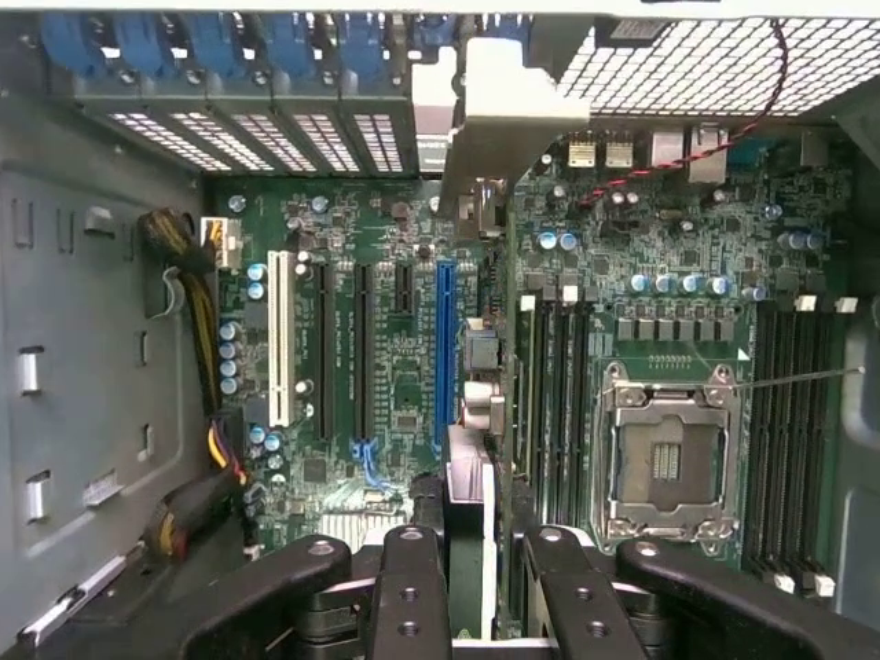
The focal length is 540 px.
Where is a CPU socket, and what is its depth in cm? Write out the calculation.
Location: (667, 436)
Edge pixels: (593, 456), (737, 460)
Size in pixels = sqrt((737 - 593)^2 + (460 - 456)^2) = 144 px
Real size ≈ 7.6 cm
Depth = focal length * real size / size in pixels = 540 * 7.6 / 144 = 28.5 cm
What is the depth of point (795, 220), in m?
0.27
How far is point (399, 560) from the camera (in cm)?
9.8
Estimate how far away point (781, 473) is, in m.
0.28
